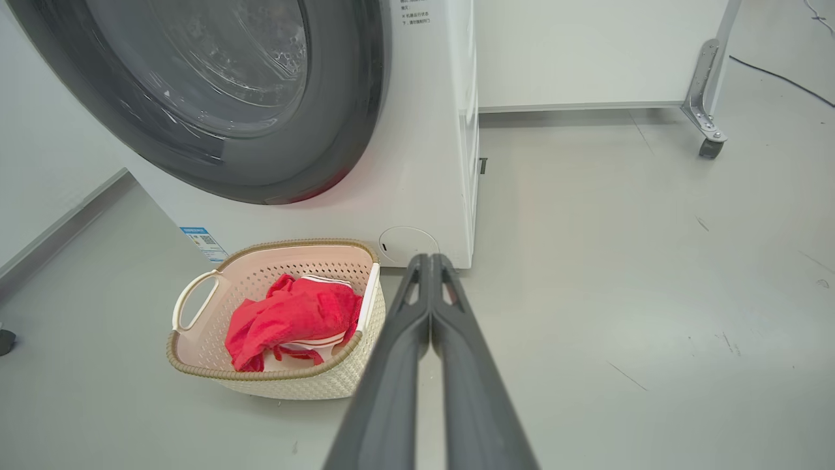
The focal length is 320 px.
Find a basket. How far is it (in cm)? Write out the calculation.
Position in the image: (340, 260)
Opposite edges: (276, 243), (276, 397)
Span in the image = 397 - 243 = 154 px
Actual span ≈ 23.4 cm
Depth = focal length * actual span / span in the image = 320 * 23.4 / 154 = 48.6 cm
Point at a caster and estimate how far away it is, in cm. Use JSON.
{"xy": [712, 147], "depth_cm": 73.0}
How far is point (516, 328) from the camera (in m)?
0.51
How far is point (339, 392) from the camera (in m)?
0.43
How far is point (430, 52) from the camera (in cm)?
33.1
